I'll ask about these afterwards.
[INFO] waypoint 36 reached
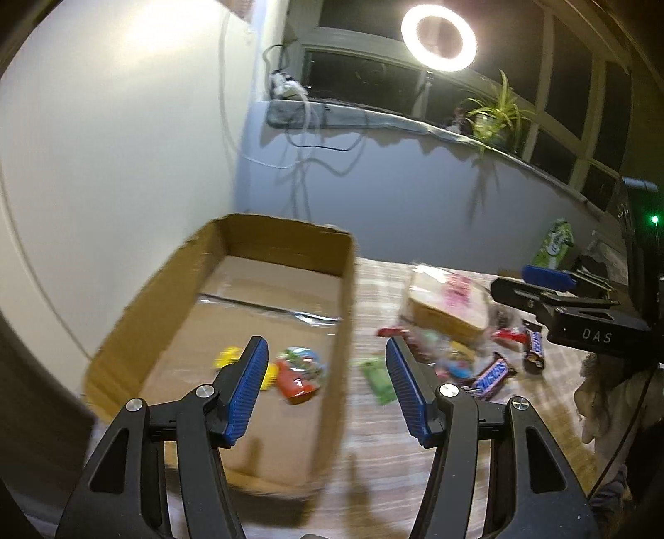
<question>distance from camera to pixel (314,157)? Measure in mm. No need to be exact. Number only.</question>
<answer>631</answer>
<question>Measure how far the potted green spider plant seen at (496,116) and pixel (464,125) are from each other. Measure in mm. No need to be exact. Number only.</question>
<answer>683</answer>
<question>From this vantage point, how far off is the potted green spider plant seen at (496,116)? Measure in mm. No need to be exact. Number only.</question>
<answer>541</answer>
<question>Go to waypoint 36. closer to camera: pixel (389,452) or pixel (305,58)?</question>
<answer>pixel (389,452)</answer>
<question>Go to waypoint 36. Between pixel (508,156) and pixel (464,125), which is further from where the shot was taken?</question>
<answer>pixel (464,125)</answer>
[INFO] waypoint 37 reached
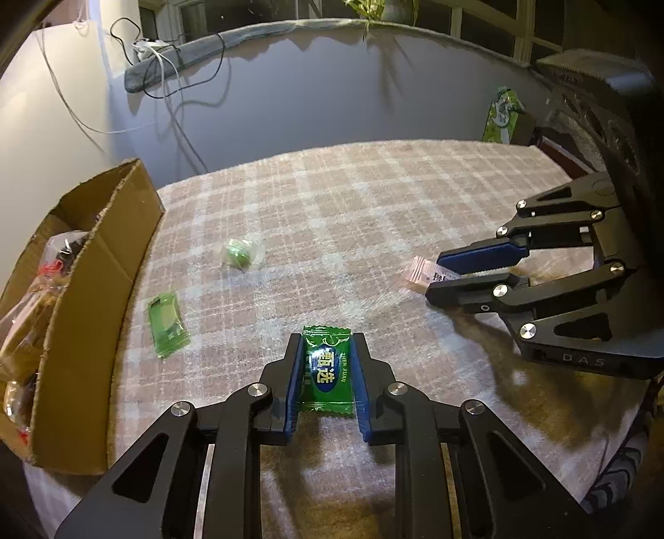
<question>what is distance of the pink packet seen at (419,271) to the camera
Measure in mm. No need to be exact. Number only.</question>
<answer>152</answer>
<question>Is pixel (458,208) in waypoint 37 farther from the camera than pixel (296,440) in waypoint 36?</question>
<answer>Yes</answer>
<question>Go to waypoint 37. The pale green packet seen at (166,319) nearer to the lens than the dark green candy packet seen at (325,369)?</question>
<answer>No</answer>
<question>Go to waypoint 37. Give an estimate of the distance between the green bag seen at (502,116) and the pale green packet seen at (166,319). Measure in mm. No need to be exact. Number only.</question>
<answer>997</answer>
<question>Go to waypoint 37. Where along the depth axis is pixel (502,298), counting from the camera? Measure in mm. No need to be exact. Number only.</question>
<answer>95</answer>
